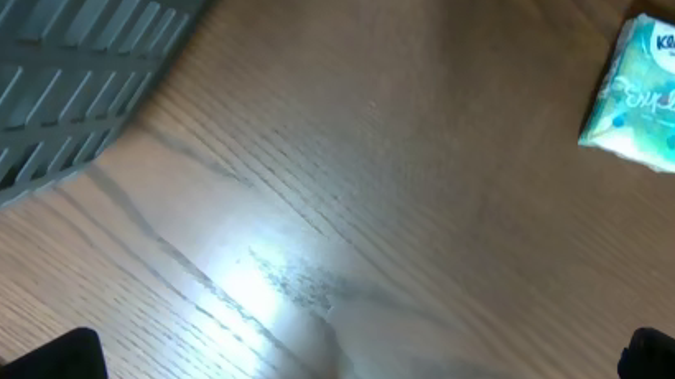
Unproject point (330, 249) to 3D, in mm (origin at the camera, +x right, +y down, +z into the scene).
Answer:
(-4, 37, 336)

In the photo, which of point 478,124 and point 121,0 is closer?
point 121,0

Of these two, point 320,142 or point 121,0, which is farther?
point 320,142

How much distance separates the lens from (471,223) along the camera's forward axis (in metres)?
0.32

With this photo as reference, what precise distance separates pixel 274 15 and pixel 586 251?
23.7 cm

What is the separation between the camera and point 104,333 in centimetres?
35.9

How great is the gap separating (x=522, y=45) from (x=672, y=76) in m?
0.08

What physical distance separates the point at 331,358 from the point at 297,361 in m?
0.02

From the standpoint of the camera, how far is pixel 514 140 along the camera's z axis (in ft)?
1.03

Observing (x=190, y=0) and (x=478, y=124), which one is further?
(x=478, y=124)

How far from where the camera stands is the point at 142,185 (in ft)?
1.12

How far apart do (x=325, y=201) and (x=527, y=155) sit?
0.412ft

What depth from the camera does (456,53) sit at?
312 mm

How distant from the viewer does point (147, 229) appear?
346mm

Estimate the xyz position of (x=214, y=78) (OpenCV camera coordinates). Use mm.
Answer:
(-75, -68, 329)

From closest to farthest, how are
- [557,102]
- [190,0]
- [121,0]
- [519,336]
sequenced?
[121,0] → [190,0] → [557,102] → [519,336]

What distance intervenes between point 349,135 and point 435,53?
71mm

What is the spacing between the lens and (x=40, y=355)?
8.2cm

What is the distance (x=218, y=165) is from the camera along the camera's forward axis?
13.23 inches

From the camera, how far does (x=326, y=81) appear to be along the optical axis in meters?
0.32

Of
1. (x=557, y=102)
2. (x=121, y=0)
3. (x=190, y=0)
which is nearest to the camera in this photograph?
(x=121, y=0)

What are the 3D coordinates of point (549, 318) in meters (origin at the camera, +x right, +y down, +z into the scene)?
(0.131, 0.080, 0.327)

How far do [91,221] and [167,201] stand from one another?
5.3cm
